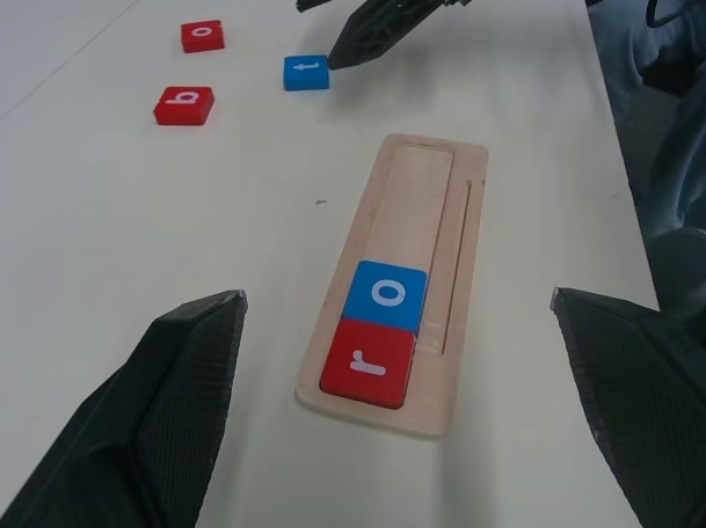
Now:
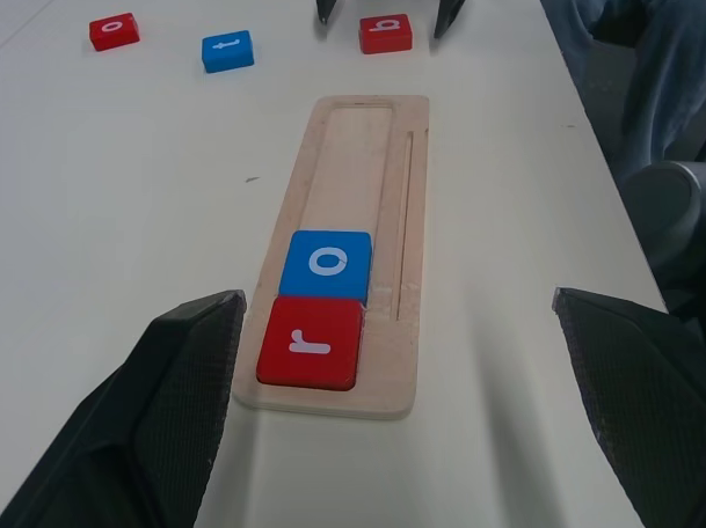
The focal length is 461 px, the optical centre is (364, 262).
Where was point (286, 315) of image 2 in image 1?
[349, 336]
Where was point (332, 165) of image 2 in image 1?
[395, 201]
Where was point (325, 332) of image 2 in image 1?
[381, 356]
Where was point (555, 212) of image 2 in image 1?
[589, 276]
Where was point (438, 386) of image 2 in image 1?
[472, 416]
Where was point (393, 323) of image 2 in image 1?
[439, 357]
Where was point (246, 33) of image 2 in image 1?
[325, 57]
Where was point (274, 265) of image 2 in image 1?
[339, 288]
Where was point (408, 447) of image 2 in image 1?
[442, 465]
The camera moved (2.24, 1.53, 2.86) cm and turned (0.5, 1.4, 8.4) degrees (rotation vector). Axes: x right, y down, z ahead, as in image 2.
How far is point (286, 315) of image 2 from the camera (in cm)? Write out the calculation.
Match in image 1: (349, 336)
Lens distortion: small
Without the rotation = (349, 336) rotated by (-0.5, -1.4, -8.4) degrees = (349, 342)
Disparity in x = 349 - 286 = 63 px
Pixels from centre = 349 - 364 = -15 px
Depth = (focal length * move right - pixels from centre * move ahead) / disparity = (461 * 2.24 - (-15) * 2.86) / 63 = (1032.64 - (-42.9)) / 63 = 1075.54 / 63 = 17.1 cm
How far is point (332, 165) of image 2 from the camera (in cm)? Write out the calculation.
Match in image 1: (395, 201)
Lens distortion: small
Without the rotation = (395, 201) rotated by (-0.5, -1.4, -8.4) degrees = (375, 202)
Disparity in x = 375 - 332 = 43 px
Pixels from centre = 375 - 364 = 11 px
Depth = (focal length * move right - pixels from centre * move ahead) / disparity = (461 * 2.24 - 11 * 2.86) / 43 = (1032.64 - 31.46) / 43 = 1001.18 / 43 = 23.3 cm
